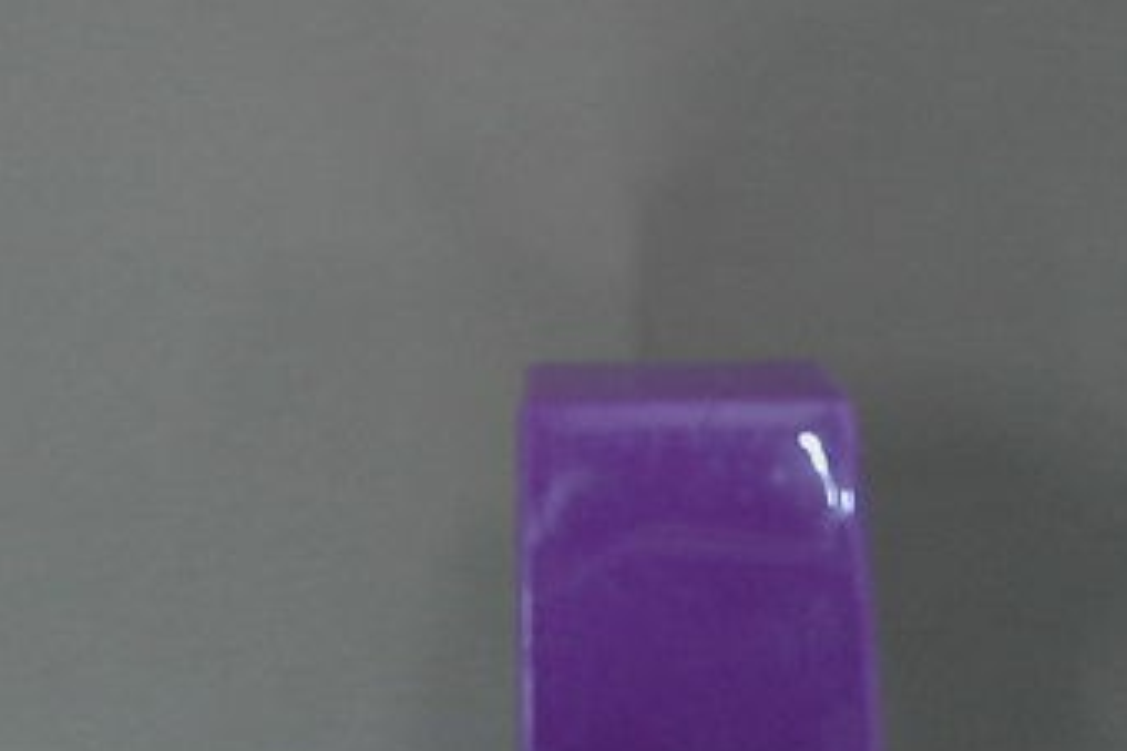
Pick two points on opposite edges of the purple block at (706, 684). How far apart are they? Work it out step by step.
Actual span: about 3.1 cm
Edges: (524, 686), (873, 684)
Span in the image = sqrt((873 - 524)^2 + (686 - 684)^2) = 349 px
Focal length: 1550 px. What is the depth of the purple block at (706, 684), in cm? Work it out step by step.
Distance = focal length * actual span / span in the image = 1550 * 3.1 / 349 = 13.8 cm
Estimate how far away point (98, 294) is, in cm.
19.4
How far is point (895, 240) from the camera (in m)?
0.194
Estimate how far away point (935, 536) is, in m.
0.197
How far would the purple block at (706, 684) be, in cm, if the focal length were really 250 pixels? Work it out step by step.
Distance = focal length * actual span / span in the image = 250 * 3.1 / 349 = 2.2 cm
